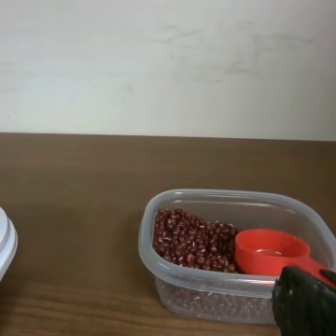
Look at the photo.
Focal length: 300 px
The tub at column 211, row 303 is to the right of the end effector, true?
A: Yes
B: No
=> A
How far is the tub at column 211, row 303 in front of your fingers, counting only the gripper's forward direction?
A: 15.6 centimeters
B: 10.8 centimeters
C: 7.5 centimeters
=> B
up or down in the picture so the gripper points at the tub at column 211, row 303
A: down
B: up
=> A
